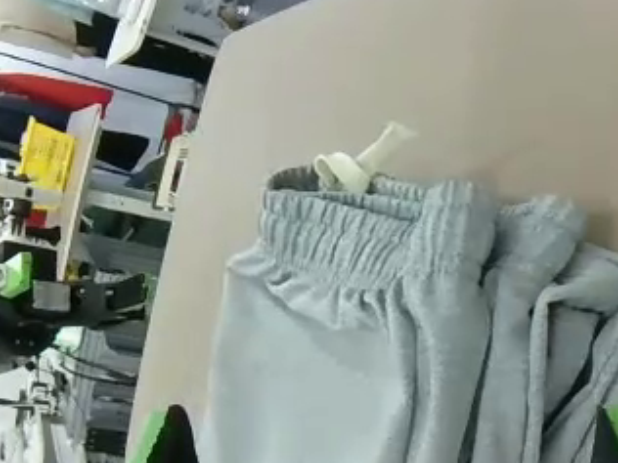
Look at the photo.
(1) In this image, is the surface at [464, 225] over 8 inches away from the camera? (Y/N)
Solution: Y.
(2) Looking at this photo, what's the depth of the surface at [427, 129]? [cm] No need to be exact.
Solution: 40 centimetres.
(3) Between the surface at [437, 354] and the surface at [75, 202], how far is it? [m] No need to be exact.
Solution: 2.16 metres.
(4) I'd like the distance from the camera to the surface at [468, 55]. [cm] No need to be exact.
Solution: 38 centimetres.
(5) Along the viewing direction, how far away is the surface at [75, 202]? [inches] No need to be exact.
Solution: 89 inches.
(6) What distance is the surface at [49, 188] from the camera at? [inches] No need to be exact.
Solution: 98 inches.
